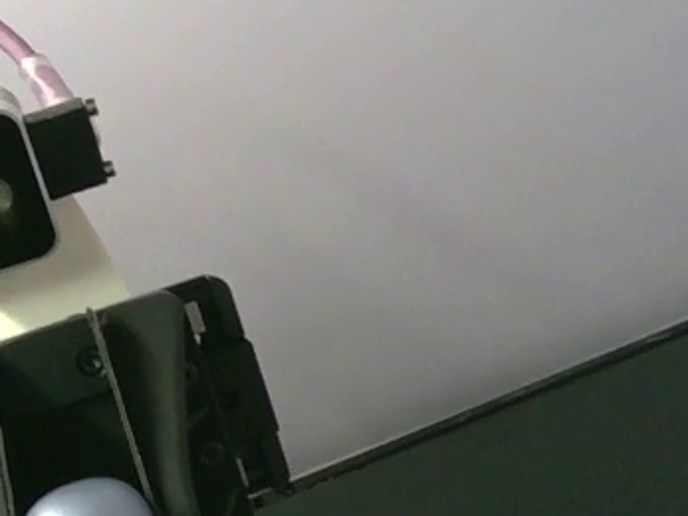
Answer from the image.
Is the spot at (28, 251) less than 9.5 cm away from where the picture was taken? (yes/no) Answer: no
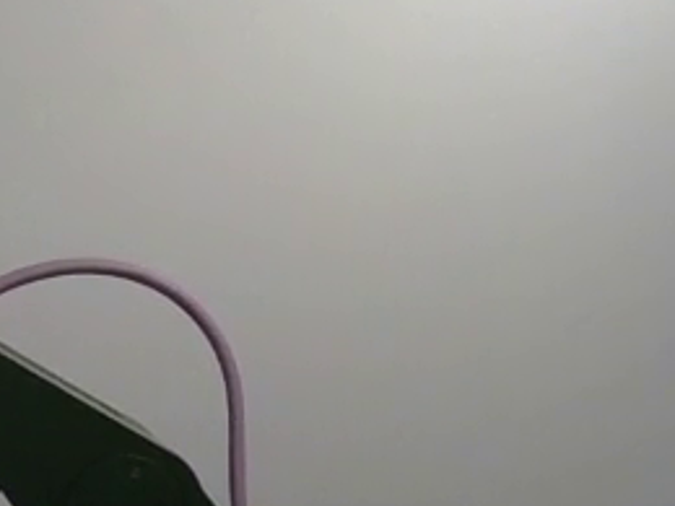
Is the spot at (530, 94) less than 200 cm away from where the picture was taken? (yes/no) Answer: yes
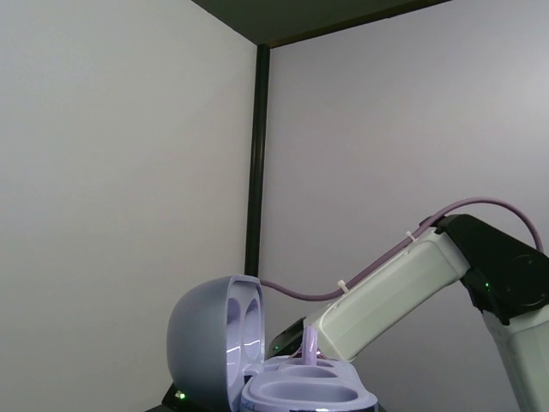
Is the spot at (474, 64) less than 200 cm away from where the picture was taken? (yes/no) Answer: yes
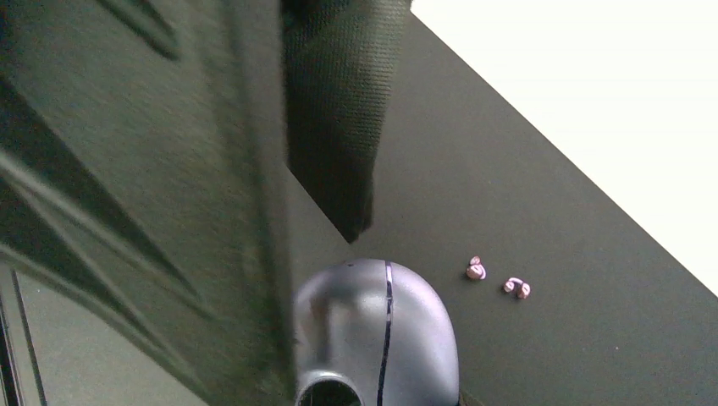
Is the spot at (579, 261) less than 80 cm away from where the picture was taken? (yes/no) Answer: yes
